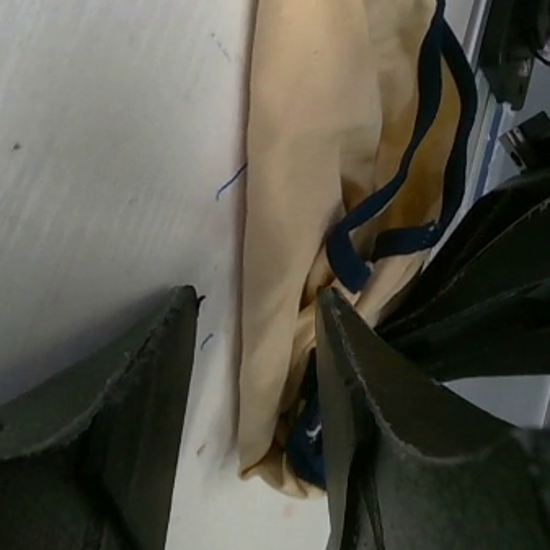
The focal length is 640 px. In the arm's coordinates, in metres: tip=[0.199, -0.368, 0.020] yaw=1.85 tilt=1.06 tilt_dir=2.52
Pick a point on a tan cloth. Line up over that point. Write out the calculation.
Tan cloth: pixel (346, 7)
Spot straight below the gripper: (201, 276)
Offset right in the image ≈ 0.039 m
Offset up in the image ≈ 0.064 m
Image right, in the arm's axes = (cos(yaw), sin(yaw)) = (cos(1.85), sin(1.85)) = (-0.276, 0.961)
Image up, in the arm's axes = (-sin(yaw), cos(yaw)) = (-0.961, -0.276)
Move = offset right × image right + offset up × image up = 0.039 × (-0.276, 0.961) + 0.064 × (-0.961, -0.276) = (-0.072, 0.020) m
Goal = tip + move = (0.199, -0.368) + (-0.072, 0.020) = (0.127, -0.348) m
Length of the move = √((-0.072)² + 0.020²) = 0.075 m
Lined up already (within 0.02 m)? 0.075 ≥ 0.02, so no
